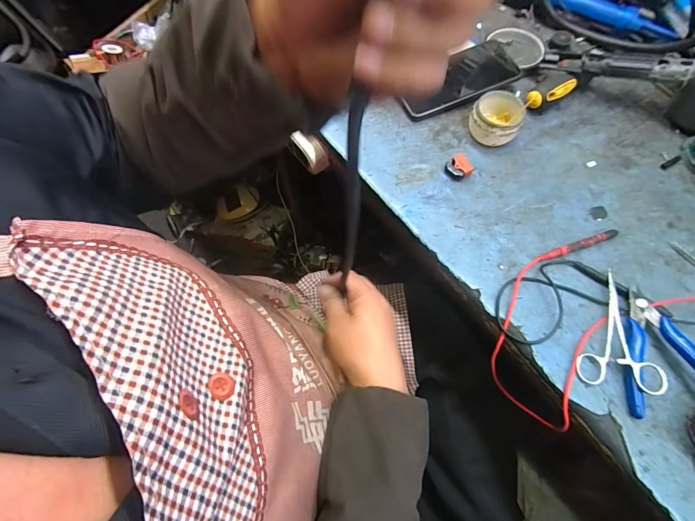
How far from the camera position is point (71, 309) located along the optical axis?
162 millimetres

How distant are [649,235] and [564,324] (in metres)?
0.16

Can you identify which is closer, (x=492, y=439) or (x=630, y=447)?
(x=630, y=447)

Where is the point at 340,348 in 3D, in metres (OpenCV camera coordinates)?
(-0.008, 0.088, 0.352)

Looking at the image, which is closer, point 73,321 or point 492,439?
point 73,321

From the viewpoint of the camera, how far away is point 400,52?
15.3cm

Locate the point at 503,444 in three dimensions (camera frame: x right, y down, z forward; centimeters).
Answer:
(37.3, 43.8, 83.4)

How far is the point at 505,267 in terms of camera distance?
0.38m

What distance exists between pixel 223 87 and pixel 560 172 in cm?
40.6

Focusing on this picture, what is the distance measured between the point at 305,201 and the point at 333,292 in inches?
33.24

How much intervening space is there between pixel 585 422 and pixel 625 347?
0.267ft

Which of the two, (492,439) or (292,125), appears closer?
(292,125)

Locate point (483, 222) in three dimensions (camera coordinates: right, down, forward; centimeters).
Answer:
(15.7, -4.4, 40.4)

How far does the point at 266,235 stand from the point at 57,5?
132.2 cm

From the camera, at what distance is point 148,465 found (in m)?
0.15

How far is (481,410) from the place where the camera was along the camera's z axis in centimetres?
89.7

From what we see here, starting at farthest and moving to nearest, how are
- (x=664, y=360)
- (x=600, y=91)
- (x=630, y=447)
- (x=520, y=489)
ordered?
(x=520, y=489)
(x=600, y=91)
(x=664, y=360)
(x=630, y=447)

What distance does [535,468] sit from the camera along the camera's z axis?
2.536ft

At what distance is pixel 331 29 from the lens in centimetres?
17.3

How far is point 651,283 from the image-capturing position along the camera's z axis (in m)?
0.38

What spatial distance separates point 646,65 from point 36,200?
62.3 cm

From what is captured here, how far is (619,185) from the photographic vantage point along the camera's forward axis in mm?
426

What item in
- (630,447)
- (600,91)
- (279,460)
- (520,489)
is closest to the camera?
(279,460)
